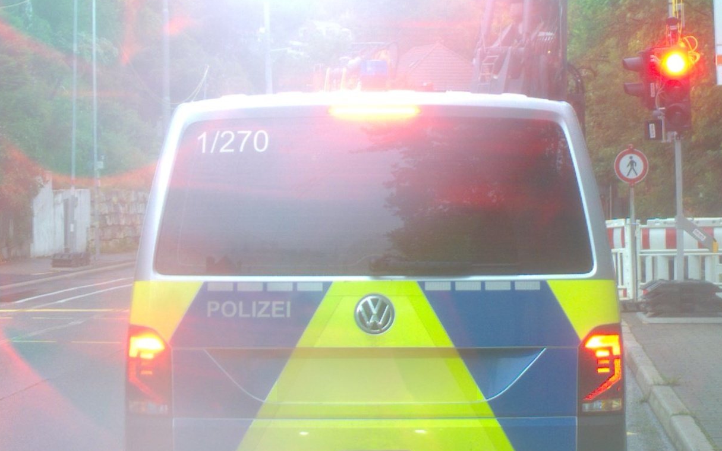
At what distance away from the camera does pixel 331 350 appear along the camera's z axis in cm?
699

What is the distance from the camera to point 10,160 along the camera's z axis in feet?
142

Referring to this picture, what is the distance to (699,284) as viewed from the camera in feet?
73.0

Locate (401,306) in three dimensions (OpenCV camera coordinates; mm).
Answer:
(137, 275, 6970)

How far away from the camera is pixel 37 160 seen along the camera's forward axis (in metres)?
44.0

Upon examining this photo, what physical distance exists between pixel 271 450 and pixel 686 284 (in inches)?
616

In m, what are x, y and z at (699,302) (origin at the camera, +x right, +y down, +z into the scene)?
(3.69, 0.84, 22.14)

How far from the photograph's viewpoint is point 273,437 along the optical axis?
6980mm

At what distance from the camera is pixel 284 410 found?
7.00 meters

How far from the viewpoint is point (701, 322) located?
72.4ft

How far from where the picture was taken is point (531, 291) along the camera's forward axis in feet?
23.0

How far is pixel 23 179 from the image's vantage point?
142 feet

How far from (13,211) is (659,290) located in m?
23.2

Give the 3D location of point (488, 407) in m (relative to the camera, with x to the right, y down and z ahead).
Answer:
(0.44, 0.62, 6.99)
